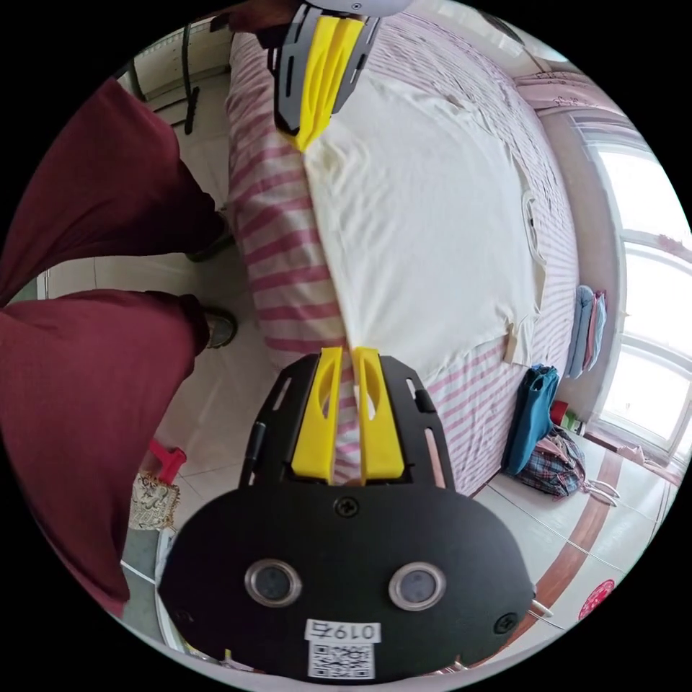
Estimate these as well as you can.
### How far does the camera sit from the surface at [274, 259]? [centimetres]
About 18.8 centimetres.

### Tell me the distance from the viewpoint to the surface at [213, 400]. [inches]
29.6 inches, roughly.

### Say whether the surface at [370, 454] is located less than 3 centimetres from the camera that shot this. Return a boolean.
False

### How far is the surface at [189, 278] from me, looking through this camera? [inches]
22.5 inches or so.

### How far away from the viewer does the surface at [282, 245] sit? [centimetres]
Roughly 17.7 centimetres from the viewpoint.

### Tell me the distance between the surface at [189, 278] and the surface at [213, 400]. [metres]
Straight line: 0.513 metres.

